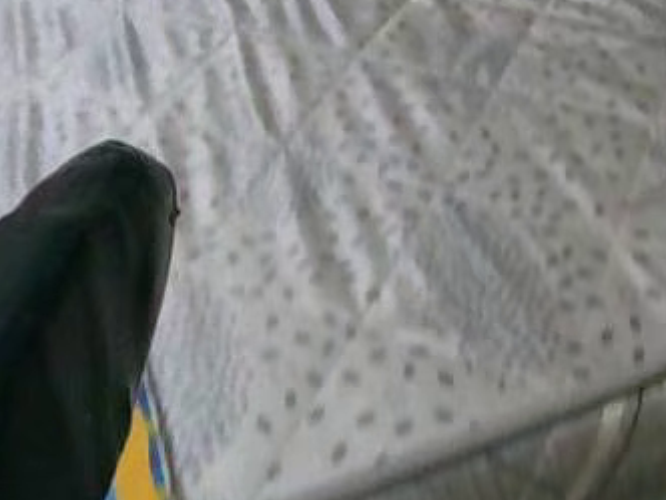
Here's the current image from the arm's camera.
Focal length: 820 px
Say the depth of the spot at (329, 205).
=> 44.0 centimeters.
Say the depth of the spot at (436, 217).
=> 42.7 centimeters.
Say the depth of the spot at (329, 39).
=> 54.9 centimeters.
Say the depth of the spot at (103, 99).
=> 51.6 centimeters.
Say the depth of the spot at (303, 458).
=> 34.2 centimeters.
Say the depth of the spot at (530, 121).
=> 47.5 centimeters.
